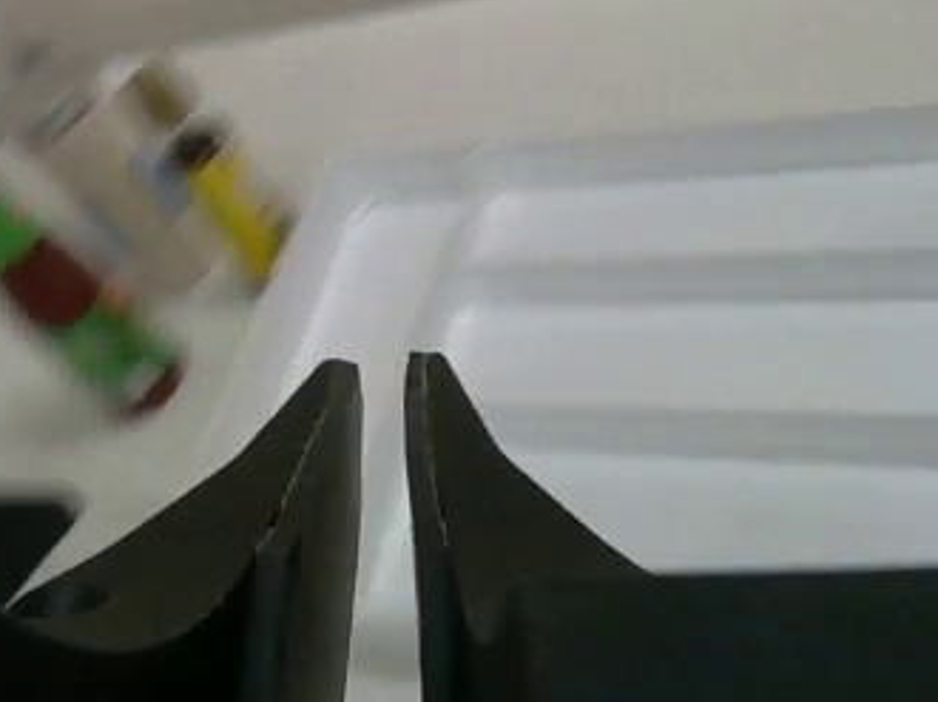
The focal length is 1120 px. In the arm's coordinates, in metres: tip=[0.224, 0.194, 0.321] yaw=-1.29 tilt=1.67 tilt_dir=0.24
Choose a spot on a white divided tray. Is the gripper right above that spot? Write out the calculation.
White divided tray: at (740, 339)
Spot straight below the gripper: below the image
Error right in the image ≈ 0.028 m
Error up in the image ≈ 0.233 m
Image right, in the arm's axes = (cos(yaw), sin(yaw)) = (cos(-1.29), sin(-1.29)) = (0.277, -0.961)
Image up, in the arm's axes = (-sin(yaw), cos(yaw)) = (0.961, 0.277)
Move = error right × image right + error up × image up = 0.028 × (0.277, -0.961) + 0.233 × (0.961, 0.277) = (0.232, 0.038) m
Goal = tip + move = (0.224, 0.194) + (0.232, 0.038) = (0.456, 0.232) m
Length of the move = √(0.232² + 0.038²) = 0.235 m
Lined up (within 0.02 m)? 0.235 ≥ 0.02, so no
